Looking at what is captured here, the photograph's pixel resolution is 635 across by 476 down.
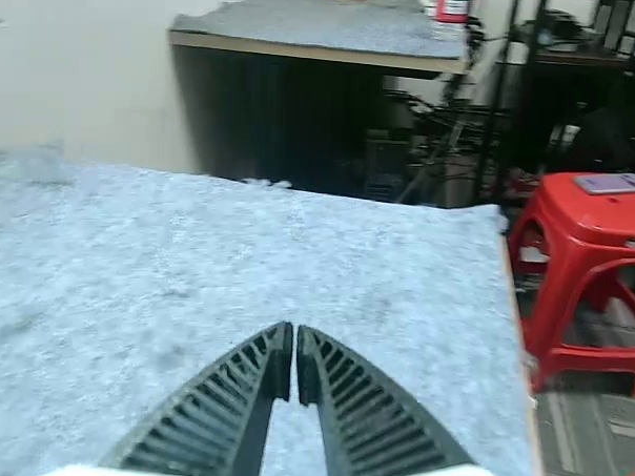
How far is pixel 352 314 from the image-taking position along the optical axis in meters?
0.289

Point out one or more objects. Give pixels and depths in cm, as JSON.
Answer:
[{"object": "grey desk", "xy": [138, 263], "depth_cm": 32.5}]

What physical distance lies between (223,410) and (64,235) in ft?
0.995

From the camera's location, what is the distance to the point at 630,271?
1318 millimetres

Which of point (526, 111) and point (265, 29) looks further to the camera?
point (526, 111)

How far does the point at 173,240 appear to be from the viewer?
0.347 metres

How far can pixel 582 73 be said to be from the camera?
1.248 m

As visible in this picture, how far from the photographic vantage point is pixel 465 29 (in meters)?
1.012

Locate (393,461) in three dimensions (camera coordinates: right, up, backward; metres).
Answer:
(0.013, -0.039, -0.082)

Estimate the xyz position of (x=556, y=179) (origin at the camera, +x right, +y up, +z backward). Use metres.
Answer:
(0.546, 0.134, -1.075)

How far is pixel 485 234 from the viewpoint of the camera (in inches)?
14.10

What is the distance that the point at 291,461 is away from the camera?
0.695 feet

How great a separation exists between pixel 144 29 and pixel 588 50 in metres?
1.140

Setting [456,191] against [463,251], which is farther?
[456,191]

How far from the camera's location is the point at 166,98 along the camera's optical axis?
967mm

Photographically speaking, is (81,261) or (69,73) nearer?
(81,261)

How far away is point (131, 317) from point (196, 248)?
7.3 centimetres

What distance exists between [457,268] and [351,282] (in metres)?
0.076
